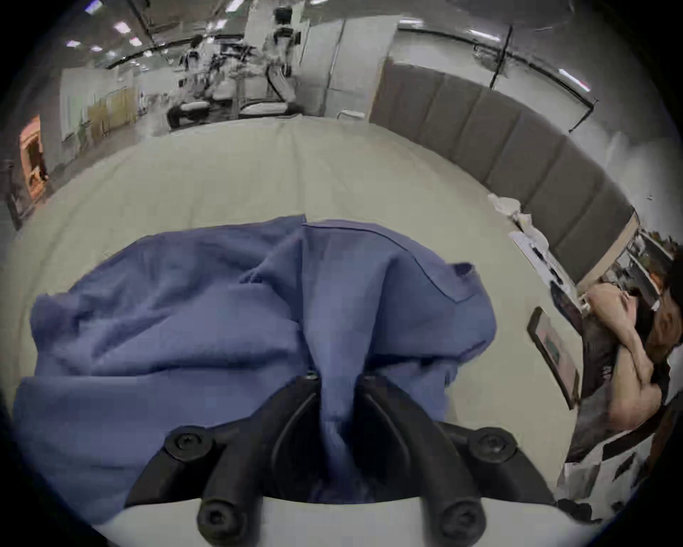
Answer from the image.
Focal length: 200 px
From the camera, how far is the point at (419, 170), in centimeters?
Roughly 41.9 cm.
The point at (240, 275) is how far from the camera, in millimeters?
About 126 mm.
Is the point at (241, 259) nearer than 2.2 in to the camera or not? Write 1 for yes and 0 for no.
0
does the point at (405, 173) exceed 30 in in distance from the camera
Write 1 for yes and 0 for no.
0
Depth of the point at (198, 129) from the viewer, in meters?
I'd say 0.406 m.
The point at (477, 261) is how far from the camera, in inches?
Close to 9.4 in.
